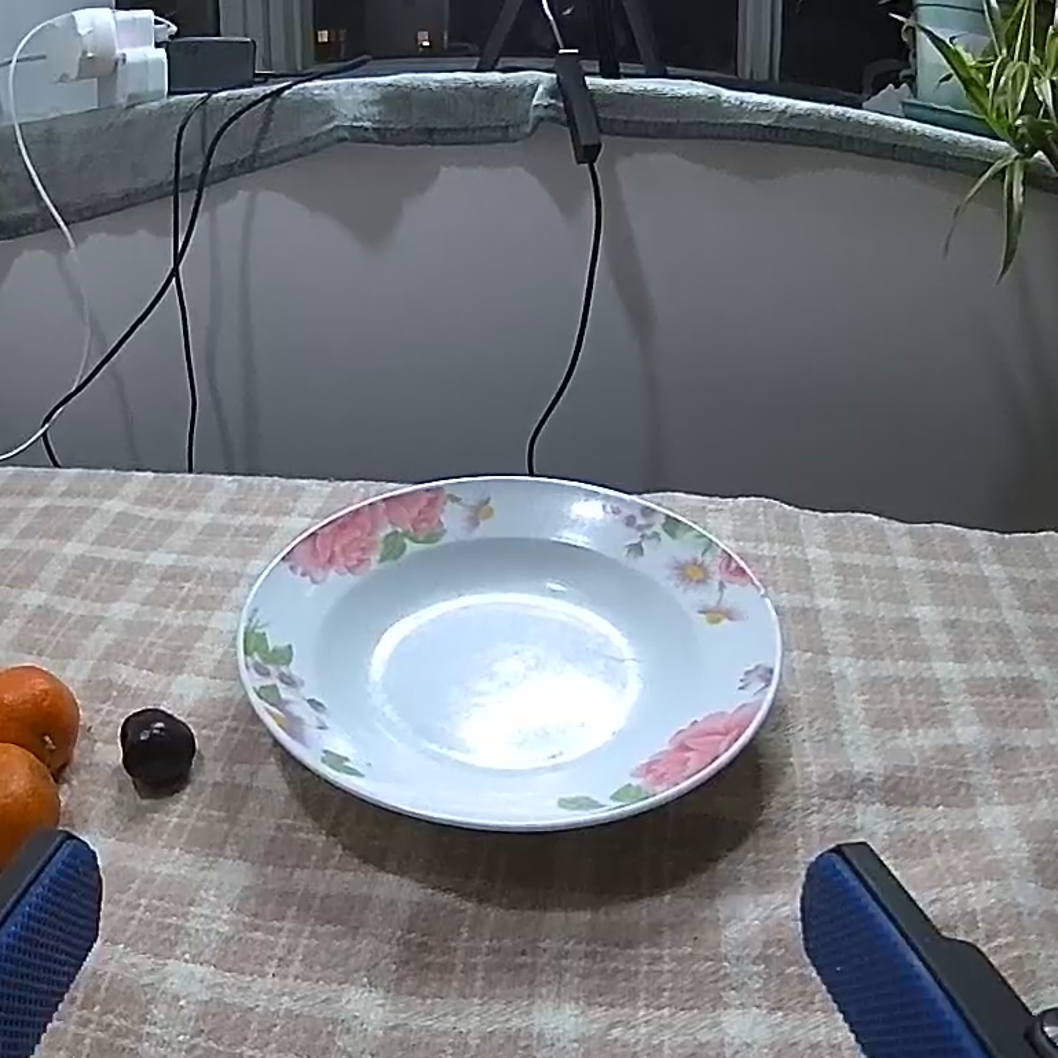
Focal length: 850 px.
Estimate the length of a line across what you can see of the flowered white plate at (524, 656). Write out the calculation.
Physical size ≈ 17.0 cm
Opposite edges: (240, 654), (780, 654)
Size in the image = 780 − 240 = 540 px
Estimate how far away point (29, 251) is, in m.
0.530
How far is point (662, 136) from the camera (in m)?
0.421
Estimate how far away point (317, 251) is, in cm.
50.4
